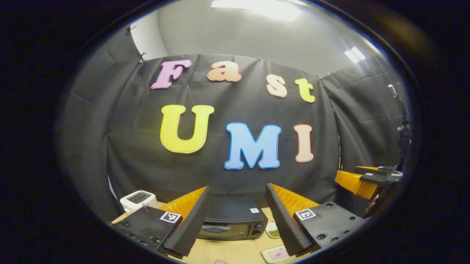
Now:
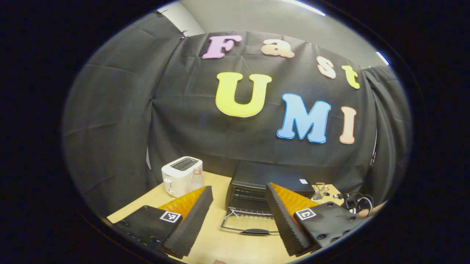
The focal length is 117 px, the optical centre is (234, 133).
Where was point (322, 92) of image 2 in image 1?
[271, 114]
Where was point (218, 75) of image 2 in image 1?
[162, 109]
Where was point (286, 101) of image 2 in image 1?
[231, 131]
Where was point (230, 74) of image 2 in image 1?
[174, 107]
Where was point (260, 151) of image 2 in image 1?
[210, 184]
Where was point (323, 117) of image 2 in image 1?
[273, 142]
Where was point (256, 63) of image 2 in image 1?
[201, 91]
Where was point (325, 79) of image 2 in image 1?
[274, 99]
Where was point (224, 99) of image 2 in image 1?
[167, 135]
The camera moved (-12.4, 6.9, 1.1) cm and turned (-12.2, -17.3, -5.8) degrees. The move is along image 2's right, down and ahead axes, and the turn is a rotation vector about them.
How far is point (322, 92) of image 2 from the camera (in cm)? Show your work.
Match in image 1: (271, 114)
Lens distortion: too large to triangulate
Estimated depth: about 59.0 cm
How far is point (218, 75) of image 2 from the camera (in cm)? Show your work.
Match in image 1: (162, 109)
Lens distortion: too large to triangulate
Estimated depth: about 68.6 cm
